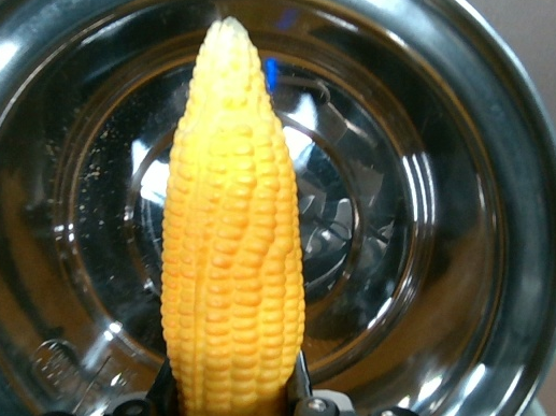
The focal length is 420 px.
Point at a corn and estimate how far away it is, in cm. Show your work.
Position in the image: (233, 293)
Edge pixels: (164, 246), (299, 246)
Size in the image = 299 − 164 = 135 px
True size ≈ 4.3 cm
Depth = focal length × true size / size in the image = 420 × 4.3 / 135 = 13.4 cm
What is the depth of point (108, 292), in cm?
22.7
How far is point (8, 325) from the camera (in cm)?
18.4
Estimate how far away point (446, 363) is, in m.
0.188
